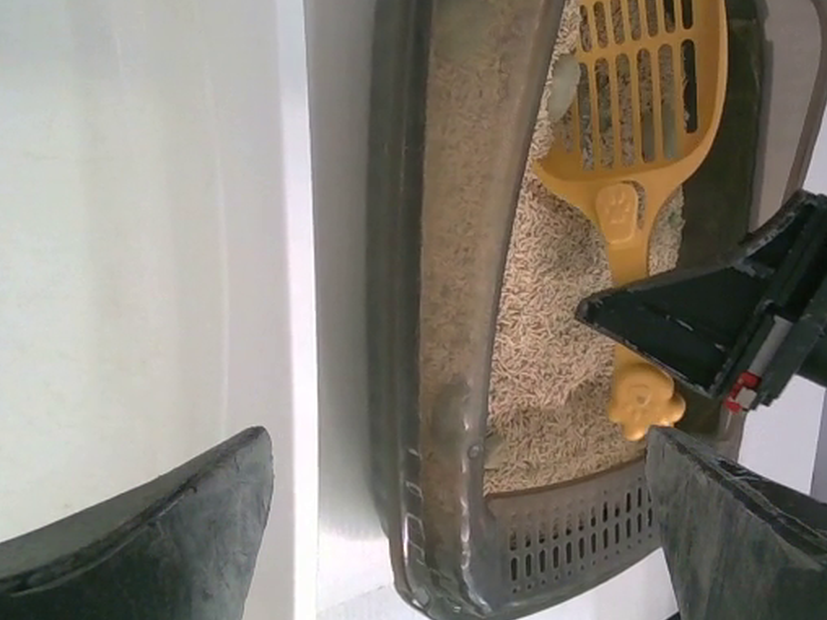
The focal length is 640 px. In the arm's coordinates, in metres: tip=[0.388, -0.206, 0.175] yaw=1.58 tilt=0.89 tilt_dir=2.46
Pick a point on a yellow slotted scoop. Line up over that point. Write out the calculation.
Yellow slotted scoop: at (642, 122)
Spot straight below the gripper: (322, 383)
Gap right in the picture ≈ 0.189 m
Gap up in the picture ≈ 0.097 m
Picture right, in the arm's axes = (cos(yaw), sin(yaw)) = (cos(1.58), sin(1.58)) = (-0.009, 1.000)
Picture up, in the arm's axes = (-sin(yaw), cos(yaw)) = (-1.000, -0.009)
Move = gap right · picture right + gap up · picture up = 0.189 · (-0.009, 1.000) + 0.097 · (-1.000, -0.009) = (-0.099, 0.188) m
Goal = tip + move = (0.388, -0.206) + (-0.099, 0.188) = (0.289, -0.018) m
Distance to move = √((-0.099)² + 0.188²) = 0.212 m
Lined up already (within 0.02 m)? 0.212 ≥ 0.02, so no
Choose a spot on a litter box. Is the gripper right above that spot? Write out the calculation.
Litter box: at (482, 558)
Spot straight below the gripper: (322, 383)
Gap right in the picture ≈ 0.076 m
Gap up in the picture ≈ -0.096 m
Picture right, in the arm's axes = (cos(yaw), sin(yaw)) = (cos(1.58), sin(1.58)) = (-0.009, 1.000)
Picture up, in the arm's axes = (-sin(yaw), cos(yaw)) = (-1.000, -0.009)
Move = gap right · picture right + gap up · picture up = 0.076 · (-0.009, 1.000) + (-0.096) · (-1.000, -0.009) = (0.095, 0.077) m
Goal = tip + move = (0.388, -0.206) + (0.095, 0.077) = (0.483, -0.129) m
Distance to move = √(0.095² + 0.077²) = 0.122 m
Lined up (within 0.02 m)? 0.122 ≥ 0.02, so no
